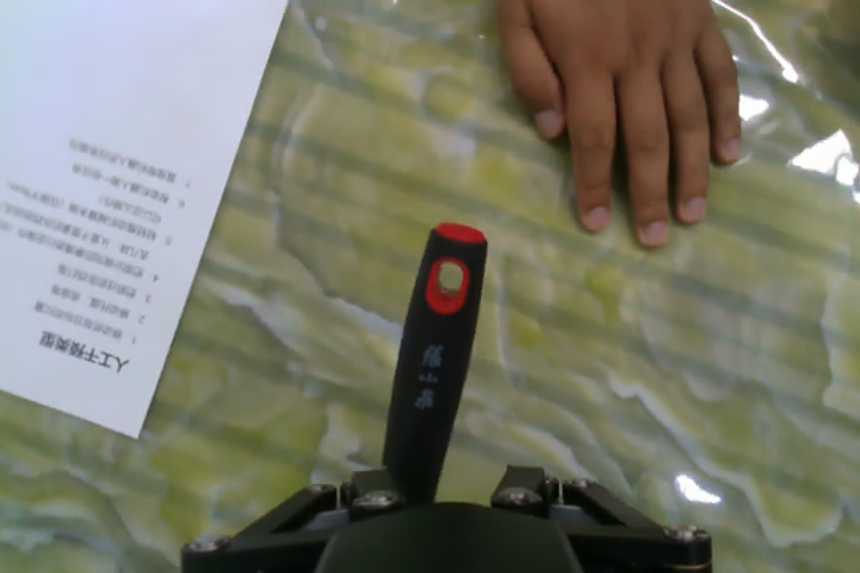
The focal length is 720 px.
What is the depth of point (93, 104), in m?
0.397
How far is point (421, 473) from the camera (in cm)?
26.1
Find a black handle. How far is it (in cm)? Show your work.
Position in the image: (433, 358)
Opposite edges: (399, 358), (466, 371)
Span in pixels = sqrt((466 - 399)**2 + (371 - 358)**2) = 68 px
Actual span ~ 2.4 cm
Depth = focal length * actual span / span in pixels = 720 * 2.4 / 68 = 25.4 cm
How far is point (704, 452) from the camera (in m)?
0.383
